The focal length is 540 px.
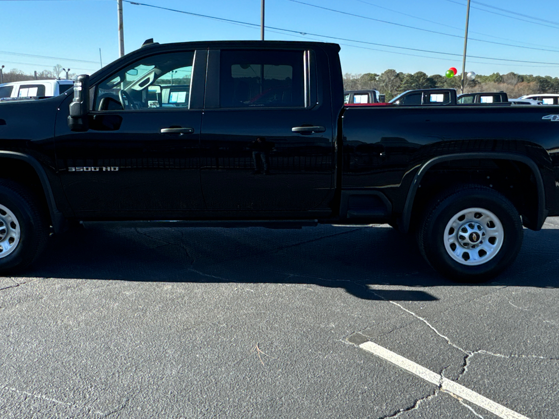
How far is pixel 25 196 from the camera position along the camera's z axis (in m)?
4.62

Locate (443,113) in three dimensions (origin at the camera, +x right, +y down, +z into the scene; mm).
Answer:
(1372, -806, 4533)

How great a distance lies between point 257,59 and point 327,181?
48.3 inches

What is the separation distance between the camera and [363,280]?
15.8ft

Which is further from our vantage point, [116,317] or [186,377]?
[116,317]

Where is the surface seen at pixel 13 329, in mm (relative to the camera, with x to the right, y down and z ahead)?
(-1832, 823, 3661)

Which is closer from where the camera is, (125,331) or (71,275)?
(125,331)

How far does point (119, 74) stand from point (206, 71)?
757 millimetres

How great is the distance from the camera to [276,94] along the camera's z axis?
4.64m

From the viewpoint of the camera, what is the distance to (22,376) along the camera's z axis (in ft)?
10.0

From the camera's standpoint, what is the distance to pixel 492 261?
4.77m

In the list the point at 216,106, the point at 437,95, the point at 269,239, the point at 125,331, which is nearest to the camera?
the point at 125,331

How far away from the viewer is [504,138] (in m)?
4.55

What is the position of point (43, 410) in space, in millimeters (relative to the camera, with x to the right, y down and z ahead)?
(-1207, 1024, 2739)

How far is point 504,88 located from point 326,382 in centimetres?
7337

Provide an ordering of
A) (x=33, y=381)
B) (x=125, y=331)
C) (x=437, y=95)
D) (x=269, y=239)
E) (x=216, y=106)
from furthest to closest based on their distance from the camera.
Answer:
1. (x=437, y=95)
2. (x=269, y=239)
3. (x=216, y=106)
4. (x=125, y=331)
5. (x=33, y=381)

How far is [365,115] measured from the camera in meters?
4.55

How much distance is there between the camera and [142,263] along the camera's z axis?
5.21 metres

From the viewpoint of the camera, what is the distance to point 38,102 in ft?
14.9

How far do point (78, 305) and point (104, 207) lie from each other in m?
0.94

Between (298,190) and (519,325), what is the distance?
6.41ft

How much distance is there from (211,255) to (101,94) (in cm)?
196

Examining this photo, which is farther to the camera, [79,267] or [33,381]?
[79,267]
